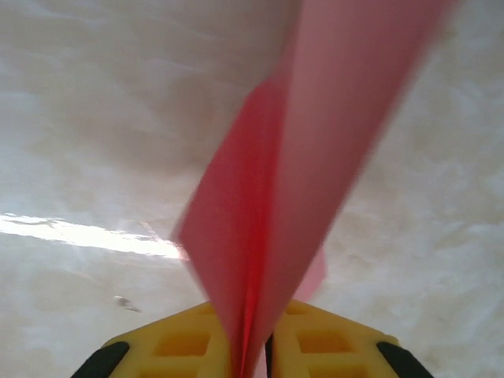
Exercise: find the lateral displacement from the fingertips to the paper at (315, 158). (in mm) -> right 28 millimeters
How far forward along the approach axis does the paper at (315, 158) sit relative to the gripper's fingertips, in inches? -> ~2.6 inches
